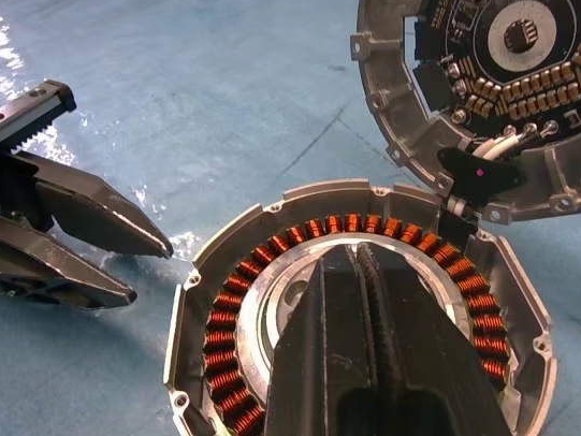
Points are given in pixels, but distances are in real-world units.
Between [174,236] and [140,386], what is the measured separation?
6.5cm

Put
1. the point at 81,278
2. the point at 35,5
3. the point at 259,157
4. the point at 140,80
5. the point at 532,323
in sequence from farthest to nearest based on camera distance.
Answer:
1. the point at 35,5
2. the point at 140,80
3. the point at 259,157
4. the point at 81,278
5. the point at 532,323

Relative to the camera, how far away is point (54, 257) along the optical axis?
0.446 ft

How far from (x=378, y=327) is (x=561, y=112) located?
0.075m

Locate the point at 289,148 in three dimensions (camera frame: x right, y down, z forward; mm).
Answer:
(0, -35, 219)

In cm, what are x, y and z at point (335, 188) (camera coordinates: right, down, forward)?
(1.5, -1.0, 14.0)

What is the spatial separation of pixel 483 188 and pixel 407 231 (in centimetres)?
2.6

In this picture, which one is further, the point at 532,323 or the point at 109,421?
the point at 109,421

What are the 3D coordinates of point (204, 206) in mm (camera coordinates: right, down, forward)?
(-39, -5, 198)

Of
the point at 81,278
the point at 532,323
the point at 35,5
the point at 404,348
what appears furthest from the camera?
the point at 35,5

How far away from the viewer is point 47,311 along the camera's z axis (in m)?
0.169

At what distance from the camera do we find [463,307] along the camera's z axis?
11.0cm

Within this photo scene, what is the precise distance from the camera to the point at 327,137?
0.717 feet

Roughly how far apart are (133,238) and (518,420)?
0.421ft

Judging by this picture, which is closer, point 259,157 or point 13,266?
point 13,266

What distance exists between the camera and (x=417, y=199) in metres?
0.132

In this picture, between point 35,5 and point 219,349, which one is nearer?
point 219,349

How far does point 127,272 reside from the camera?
17.6 cm

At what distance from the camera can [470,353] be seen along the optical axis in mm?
63

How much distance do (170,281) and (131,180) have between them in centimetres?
7.6

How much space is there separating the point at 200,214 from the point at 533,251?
13.6 centimetres

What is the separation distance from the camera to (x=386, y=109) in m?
0.131

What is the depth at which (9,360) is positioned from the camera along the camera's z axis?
156mm
